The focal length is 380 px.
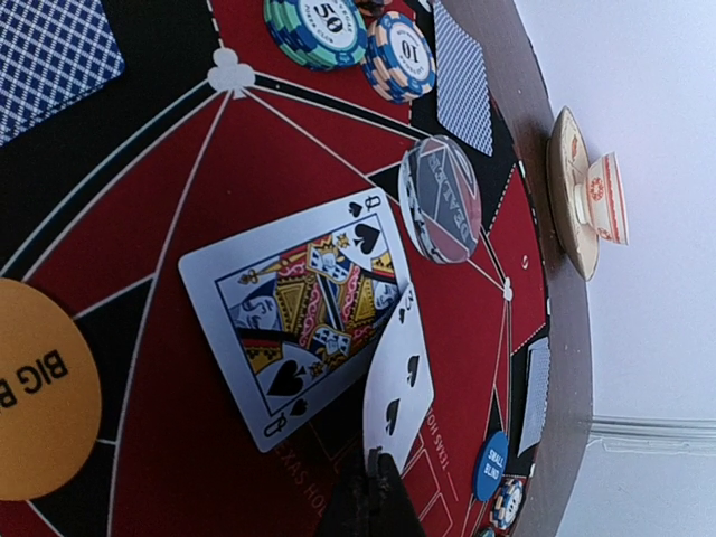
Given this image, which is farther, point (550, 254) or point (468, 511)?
point (550, 254)

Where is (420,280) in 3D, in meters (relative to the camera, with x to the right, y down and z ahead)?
(0.024, 0.006, 0.163)

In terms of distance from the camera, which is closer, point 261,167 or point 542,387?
point 261,167

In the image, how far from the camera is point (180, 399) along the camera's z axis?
0.084 meters

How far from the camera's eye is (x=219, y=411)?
0.092 metres

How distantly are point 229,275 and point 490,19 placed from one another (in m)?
0.330

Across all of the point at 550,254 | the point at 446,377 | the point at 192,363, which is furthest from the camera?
the point at 550,254

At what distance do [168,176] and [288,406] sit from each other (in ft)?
0.241

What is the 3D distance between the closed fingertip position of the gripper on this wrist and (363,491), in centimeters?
1.5

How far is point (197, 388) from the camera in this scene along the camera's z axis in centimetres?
8.8

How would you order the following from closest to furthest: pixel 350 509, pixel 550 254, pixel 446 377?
pixel 350 509, pixel 446 377, pixel 550 254

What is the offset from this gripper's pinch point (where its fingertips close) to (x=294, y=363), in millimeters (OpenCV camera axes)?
(-22, -25, 18)

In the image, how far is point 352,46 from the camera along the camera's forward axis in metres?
0.123

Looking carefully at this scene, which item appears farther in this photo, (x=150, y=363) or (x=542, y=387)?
(x=542, y=387)

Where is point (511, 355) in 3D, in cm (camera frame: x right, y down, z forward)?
(10.2, 6.2, 24.2)

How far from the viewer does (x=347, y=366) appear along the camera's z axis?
0.126 m

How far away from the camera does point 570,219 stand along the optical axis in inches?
12.60

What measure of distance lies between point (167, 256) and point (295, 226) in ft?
0.136

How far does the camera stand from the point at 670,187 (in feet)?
1.226

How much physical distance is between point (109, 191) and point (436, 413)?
16.1cm

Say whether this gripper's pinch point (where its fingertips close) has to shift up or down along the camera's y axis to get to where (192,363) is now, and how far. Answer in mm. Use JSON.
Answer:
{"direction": "up", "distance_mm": 30}

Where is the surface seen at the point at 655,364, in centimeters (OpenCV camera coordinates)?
(49.0, 16.6, 49.4)

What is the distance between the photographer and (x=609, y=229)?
14.61 inches

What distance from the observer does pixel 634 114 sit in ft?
1.190

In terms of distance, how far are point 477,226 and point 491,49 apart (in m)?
0.187

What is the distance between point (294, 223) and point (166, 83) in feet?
0.185

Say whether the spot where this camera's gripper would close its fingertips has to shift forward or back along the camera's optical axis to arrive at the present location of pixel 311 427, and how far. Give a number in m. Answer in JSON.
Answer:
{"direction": "forward", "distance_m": 0.023}
